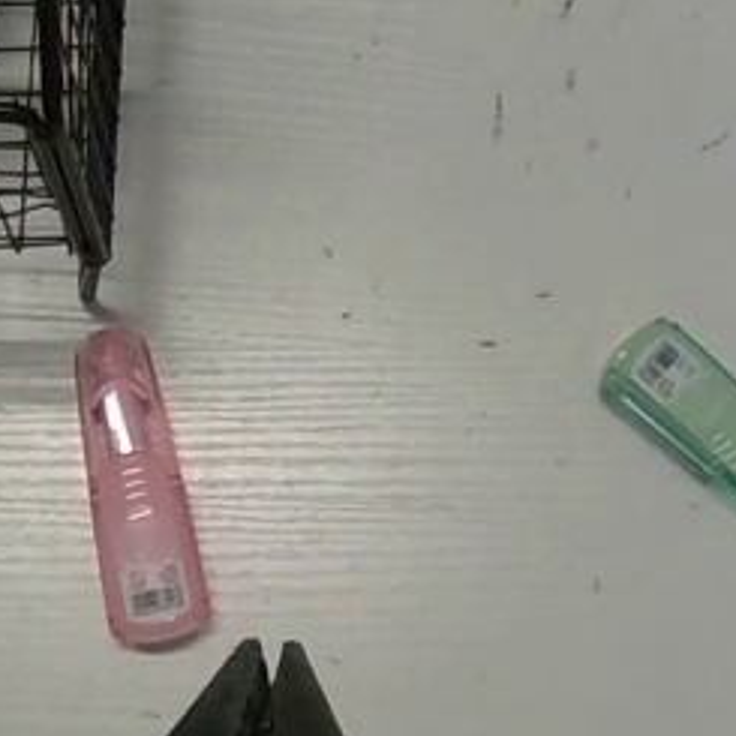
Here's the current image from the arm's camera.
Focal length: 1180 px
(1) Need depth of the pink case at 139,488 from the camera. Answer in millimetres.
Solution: 308 mm from the camera.
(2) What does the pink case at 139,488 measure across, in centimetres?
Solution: I'd put it at 2.4 cm.
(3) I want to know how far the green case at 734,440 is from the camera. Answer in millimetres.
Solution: Somewhere near 319 mm.
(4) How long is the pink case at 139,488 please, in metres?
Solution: around 0.087 m
